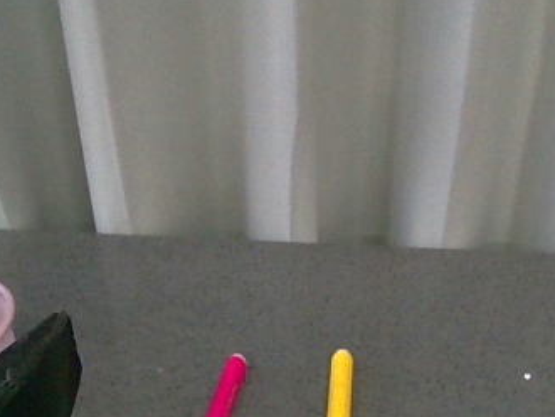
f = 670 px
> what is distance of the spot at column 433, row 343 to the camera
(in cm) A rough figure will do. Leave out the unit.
52
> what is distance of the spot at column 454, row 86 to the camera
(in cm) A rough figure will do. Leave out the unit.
56
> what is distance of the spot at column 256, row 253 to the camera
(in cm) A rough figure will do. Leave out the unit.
64
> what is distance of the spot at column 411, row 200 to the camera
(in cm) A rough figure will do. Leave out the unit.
63
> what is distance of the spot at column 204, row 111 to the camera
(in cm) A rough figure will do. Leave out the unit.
64
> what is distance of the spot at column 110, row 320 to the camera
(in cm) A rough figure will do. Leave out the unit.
55
